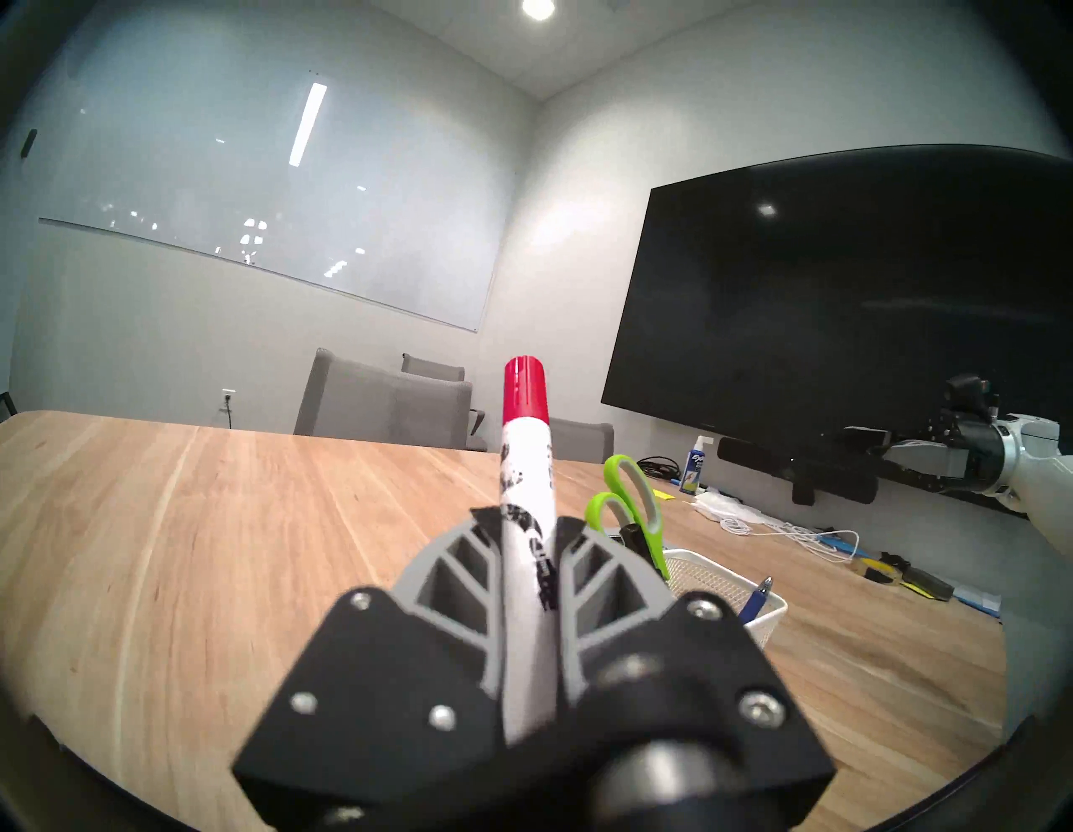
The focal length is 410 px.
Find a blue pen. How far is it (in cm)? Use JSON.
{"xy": [757, 598], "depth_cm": 27.1}
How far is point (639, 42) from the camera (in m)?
2.000
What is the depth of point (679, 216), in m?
1.530
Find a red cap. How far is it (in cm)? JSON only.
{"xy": [525, 391], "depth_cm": 15.4}
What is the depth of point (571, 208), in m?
2.287
